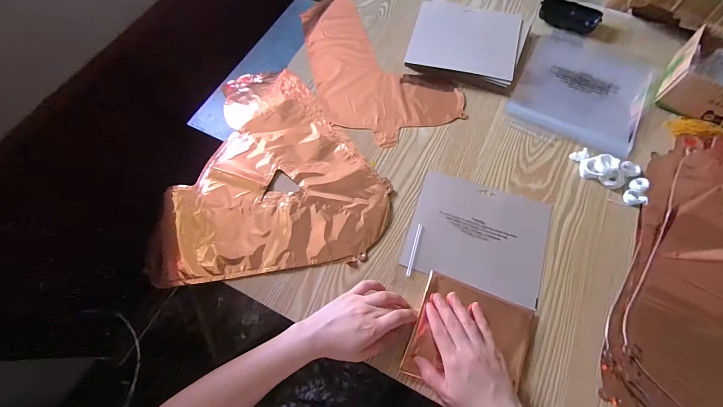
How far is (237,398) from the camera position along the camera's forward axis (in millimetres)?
361

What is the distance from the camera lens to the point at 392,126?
1.855 feet

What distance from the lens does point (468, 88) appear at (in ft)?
1.924

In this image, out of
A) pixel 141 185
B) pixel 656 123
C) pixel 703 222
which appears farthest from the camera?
pixel 141 185

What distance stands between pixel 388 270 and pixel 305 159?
0.232m

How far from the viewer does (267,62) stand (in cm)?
70.2

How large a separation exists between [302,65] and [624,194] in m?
0.601

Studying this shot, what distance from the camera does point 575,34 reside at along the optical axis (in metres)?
0.643

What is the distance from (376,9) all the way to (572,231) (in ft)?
1.909

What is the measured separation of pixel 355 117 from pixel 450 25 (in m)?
0.266

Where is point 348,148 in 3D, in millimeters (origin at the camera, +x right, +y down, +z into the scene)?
(-22, -94, 548)

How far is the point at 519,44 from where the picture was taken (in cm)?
59.7

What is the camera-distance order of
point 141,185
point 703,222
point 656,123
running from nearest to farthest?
point 703,222 → point 656,123 → point 141,185

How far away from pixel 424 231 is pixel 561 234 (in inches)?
7.93

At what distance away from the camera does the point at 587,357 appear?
1.339 ft

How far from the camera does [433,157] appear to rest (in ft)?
1.755

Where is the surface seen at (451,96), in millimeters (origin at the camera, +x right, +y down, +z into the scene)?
(164, -194, 584)

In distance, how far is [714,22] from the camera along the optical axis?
0.572 m

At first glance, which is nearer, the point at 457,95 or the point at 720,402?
the point at 720,402

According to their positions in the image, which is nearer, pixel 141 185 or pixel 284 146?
pixel 284 146

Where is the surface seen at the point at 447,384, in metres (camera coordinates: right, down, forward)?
(0.101, 0.212, 0.378)

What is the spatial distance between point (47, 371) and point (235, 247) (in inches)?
11.20
